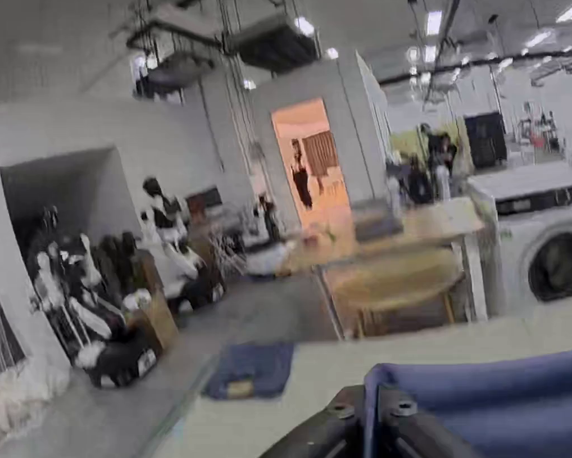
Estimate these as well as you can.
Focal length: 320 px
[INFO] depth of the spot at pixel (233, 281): 164.9 inches
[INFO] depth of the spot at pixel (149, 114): 195.3 inches
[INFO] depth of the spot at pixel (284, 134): 246.2 inches
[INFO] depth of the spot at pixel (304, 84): 230.2 inches
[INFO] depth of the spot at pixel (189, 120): 225.1 inches
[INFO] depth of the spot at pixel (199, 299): 135.0 inches
